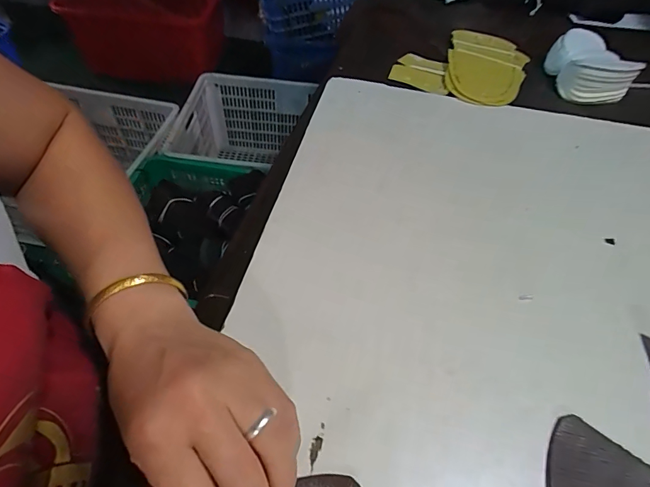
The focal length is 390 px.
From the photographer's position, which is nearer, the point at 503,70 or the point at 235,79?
the point at 503,70

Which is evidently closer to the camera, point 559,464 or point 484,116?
point 559,464

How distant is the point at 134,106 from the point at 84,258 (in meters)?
1.160

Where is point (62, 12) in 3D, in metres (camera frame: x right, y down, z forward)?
(-1.140, -1.003, 1.707)

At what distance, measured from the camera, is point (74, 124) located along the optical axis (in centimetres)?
29.6

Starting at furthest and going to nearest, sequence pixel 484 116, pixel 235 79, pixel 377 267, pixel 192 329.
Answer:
pixel 235 79 → pixel 484 116 → pixel 377 267 → pixel 192 329

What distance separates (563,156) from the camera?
1.464ft

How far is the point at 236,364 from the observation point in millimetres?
212

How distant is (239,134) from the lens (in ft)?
4.994

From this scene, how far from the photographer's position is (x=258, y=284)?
1.049ft

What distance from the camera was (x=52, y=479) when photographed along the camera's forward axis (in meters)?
0.221

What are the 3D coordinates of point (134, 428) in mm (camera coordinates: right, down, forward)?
(-86, 84, 178)

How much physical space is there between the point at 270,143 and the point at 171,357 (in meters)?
1.422

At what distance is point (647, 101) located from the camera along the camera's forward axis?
549mm

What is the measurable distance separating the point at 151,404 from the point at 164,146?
1056mm

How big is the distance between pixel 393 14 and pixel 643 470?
0.611 m

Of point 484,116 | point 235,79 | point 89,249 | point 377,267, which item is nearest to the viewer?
point 89,249

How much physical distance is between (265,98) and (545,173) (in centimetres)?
113.0

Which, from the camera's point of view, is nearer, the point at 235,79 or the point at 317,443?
the point at 317,443

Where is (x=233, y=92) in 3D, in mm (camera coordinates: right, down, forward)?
(-320, -529, 1371)

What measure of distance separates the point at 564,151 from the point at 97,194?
471 millimetres

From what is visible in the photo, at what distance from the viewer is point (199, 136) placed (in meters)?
1.336

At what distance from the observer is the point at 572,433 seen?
0.256 metres
